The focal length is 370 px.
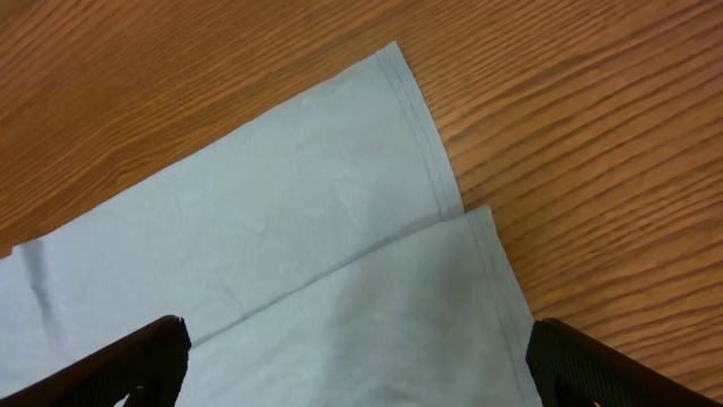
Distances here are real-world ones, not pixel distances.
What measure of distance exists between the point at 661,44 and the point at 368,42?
17.3 cm

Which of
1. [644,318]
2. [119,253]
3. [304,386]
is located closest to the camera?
[644,318]

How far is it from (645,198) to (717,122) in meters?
0.056

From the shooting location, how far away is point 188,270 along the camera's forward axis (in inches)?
10.50

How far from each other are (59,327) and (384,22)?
1.113 feet

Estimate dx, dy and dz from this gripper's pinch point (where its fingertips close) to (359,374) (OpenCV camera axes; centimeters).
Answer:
(0.1, 7.8, 14.5)

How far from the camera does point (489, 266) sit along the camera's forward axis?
0.225 m

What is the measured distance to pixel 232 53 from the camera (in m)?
0.265

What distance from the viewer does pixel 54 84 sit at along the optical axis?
0.295m

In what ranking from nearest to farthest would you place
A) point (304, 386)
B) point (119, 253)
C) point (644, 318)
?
point (644, 318)
point (304, 386)
point (119, 253)

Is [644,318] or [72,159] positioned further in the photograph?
[72,159]

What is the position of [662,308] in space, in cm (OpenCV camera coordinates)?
(17.3, 6.0, 20.6)

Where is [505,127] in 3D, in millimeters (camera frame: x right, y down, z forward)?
(91, -46, 226)

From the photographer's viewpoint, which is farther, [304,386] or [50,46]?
[50,46]

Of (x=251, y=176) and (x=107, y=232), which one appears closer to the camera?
(x=251, y=176)

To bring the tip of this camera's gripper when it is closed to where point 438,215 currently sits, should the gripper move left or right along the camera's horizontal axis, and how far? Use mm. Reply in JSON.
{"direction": "right", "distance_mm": 51}

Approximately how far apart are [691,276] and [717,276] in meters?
0.012

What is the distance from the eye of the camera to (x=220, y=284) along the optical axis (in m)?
0.261

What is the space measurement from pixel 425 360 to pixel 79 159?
0.301m

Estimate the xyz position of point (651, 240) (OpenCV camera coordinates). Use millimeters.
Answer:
(169, 22, 209)

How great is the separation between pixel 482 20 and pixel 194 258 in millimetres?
254

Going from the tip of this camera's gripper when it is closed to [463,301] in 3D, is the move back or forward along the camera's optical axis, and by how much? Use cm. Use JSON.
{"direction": "forward", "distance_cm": 13.3}

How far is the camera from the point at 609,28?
0.710 feet

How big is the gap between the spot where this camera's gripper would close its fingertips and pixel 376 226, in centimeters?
14.7

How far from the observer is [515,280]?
0.222 meters

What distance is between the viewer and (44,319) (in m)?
0.291

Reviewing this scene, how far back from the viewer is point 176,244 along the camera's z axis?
0.883 ft
